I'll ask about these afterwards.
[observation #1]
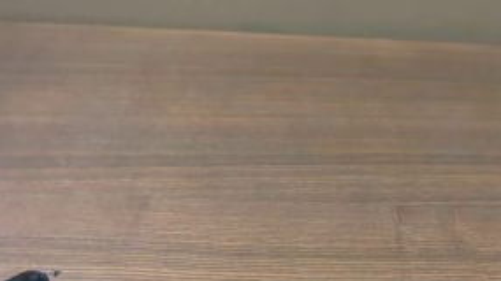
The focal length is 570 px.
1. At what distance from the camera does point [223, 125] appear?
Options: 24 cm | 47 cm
47 cm
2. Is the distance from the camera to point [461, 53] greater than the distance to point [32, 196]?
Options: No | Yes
Yes
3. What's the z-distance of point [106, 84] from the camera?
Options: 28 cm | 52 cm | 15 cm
52 cm
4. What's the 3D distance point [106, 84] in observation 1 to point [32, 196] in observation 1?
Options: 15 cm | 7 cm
15 cm
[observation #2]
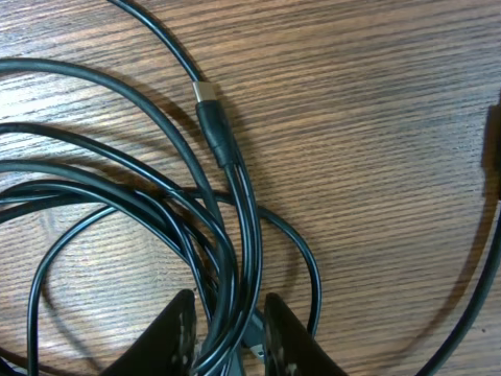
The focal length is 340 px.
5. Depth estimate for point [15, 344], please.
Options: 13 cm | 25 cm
13 cm
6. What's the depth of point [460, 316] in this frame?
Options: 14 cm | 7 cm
14 cm
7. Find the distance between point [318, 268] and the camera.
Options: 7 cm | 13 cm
13 cm
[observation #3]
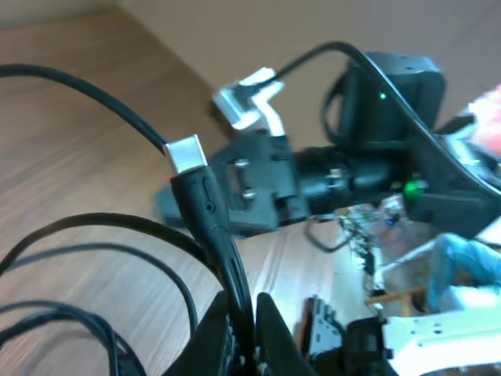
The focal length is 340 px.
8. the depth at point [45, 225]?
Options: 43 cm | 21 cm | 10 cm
43 cm
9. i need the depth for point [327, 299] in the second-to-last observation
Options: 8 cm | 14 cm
14 cm
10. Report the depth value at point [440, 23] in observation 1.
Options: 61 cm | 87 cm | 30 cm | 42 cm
61 cm
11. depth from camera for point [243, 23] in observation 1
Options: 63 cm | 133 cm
63 cm
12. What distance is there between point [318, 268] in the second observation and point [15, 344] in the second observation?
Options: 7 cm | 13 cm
13 cm
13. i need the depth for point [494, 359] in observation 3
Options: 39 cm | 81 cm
39 cm
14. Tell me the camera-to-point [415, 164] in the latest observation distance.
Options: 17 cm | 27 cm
27 cm
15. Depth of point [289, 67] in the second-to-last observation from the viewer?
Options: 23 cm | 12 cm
12 cm
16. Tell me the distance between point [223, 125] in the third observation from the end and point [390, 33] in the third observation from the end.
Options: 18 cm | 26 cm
26 cm
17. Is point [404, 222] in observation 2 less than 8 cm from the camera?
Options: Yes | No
No
